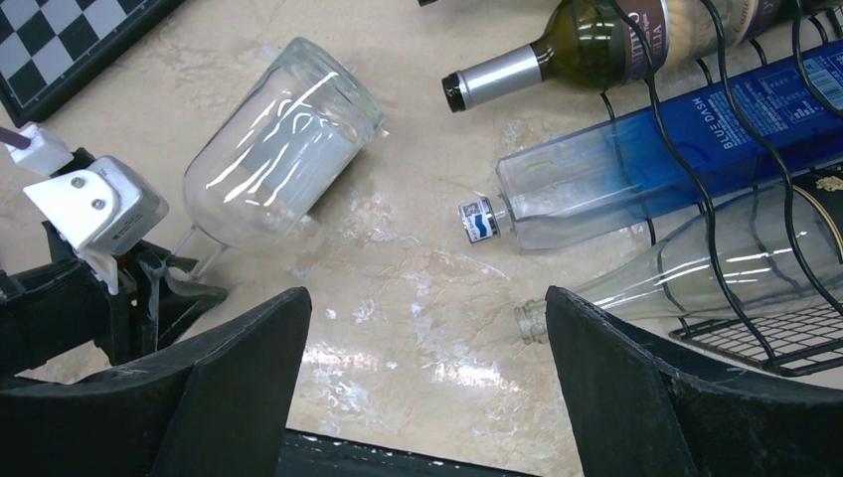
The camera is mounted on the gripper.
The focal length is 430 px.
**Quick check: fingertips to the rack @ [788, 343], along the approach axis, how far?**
Approximately 36 millimeters.

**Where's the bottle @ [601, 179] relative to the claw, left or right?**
My answer: right.

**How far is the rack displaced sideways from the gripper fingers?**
196 millimeters right.

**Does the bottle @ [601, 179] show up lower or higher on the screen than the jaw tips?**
The bottle @ [601, 179] is higher in the photo.

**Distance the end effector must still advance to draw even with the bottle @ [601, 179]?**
About 142 millimeters, forward only.

